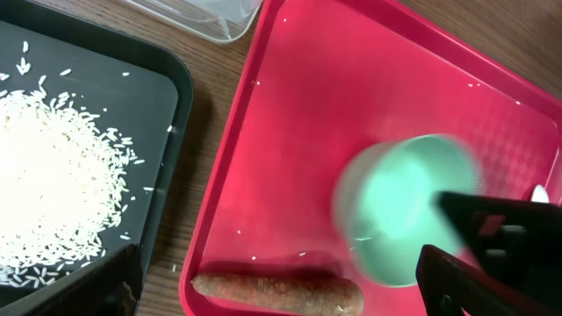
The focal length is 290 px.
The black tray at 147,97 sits 16 cm from the gripper's fingertips.
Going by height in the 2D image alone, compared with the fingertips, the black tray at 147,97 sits higher.
